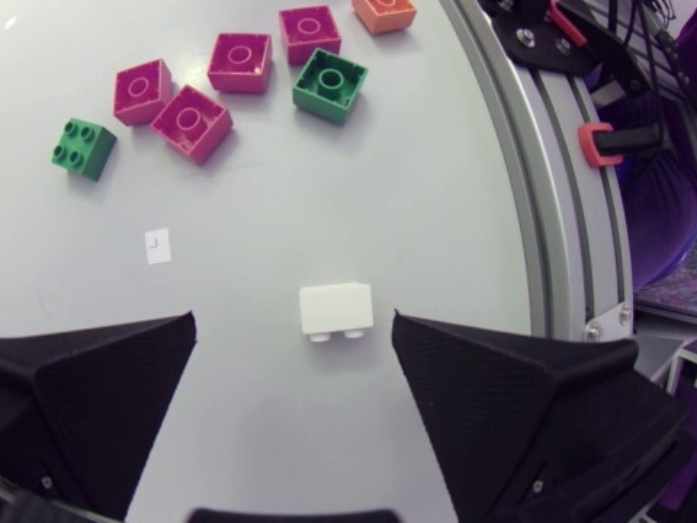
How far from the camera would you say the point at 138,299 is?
About 15.7 cm.
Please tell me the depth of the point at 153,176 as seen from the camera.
About 16.0 cm.
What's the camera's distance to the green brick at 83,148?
About 13.5 cm.
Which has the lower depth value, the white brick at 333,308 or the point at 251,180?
The white brick at 333,308.
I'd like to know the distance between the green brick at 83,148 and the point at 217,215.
About 9.4 cm.
